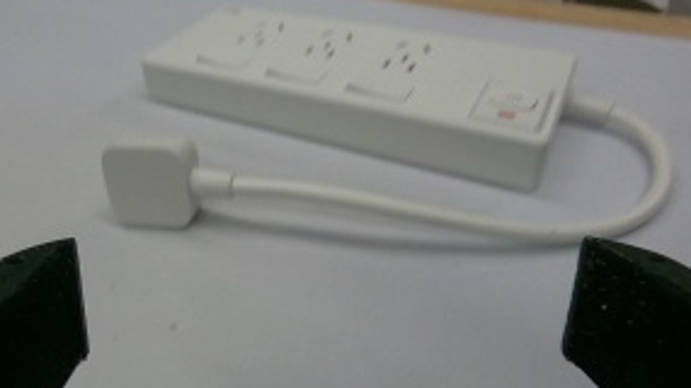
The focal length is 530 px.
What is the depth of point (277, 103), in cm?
26.1
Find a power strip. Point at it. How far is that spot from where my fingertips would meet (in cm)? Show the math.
Where the fingertips would meet: pixel (319, 253), depth ≈ 11.2 cm
Power strip: pixel (444, 103), depth ≈ 23.0 cm
Forward = object depth - fingertip depth = 23.0 - 11.2 = 11.8 cm
Right of the fingertips ≈ 6.4 cm
Down from the fingertips ≈ -5.9 cm
Total distance = sqrt(forward^2 + right^2 + down^2) = sqrt(11.8^2 + 6.4^2 + (-5.9)^2) = 14.7 cm
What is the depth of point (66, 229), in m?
0.226
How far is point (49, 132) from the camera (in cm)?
29.0
